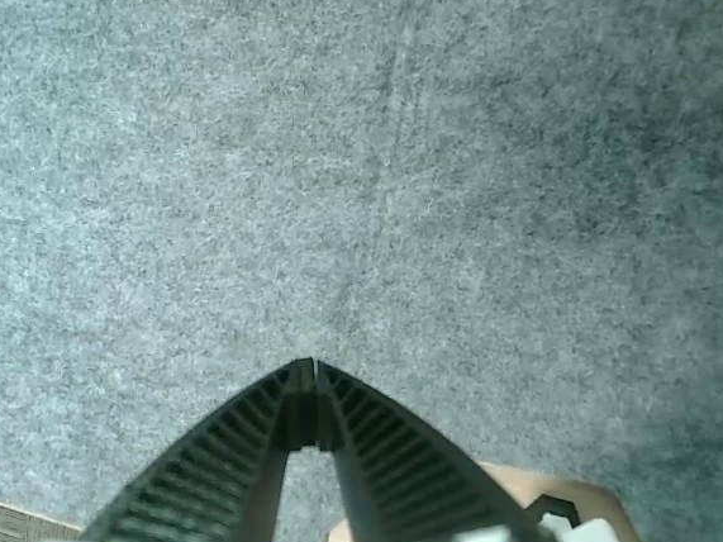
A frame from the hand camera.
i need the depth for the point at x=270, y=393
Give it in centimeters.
The point at x=270, y=393 sits about 12.2 centimeters away.
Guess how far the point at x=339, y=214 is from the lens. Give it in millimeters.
236 millimeters, roughly.
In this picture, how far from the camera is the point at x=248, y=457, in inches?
That's 3.9 inches.
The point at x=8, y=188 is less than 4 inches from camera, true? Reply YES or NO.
NO
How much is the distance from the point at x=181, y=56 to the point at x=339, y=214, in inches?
It comes to 3.6 inches.
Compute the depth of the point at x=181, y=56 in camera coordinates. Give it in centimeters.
The depth is 23.6 centimeters.
